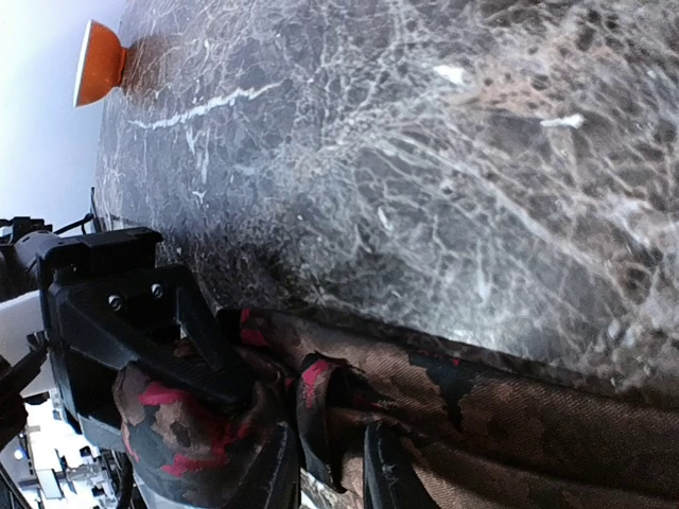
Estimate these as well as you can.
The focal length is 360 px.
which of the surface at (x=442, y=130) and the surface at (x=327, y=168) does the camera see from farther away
surface at (x=327, y=168)

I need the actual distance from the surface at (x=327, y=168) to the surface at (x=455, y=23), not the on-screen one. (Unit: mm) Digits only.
56

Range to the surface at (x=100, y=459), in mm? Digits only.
2221

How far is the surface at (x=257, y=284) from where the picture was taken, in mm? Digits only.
141

